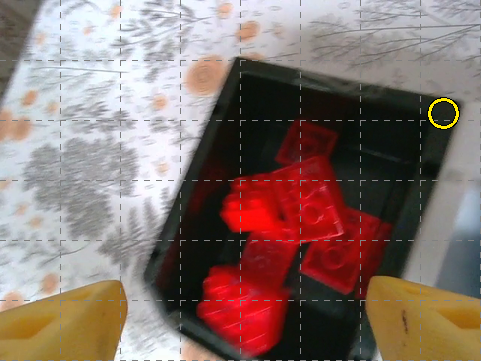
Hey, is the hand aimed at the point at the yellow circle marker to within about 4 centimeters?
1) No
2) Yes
1
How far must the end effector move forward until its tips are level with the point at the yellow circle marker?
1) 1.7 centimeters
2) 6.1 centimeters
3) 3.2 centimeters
2
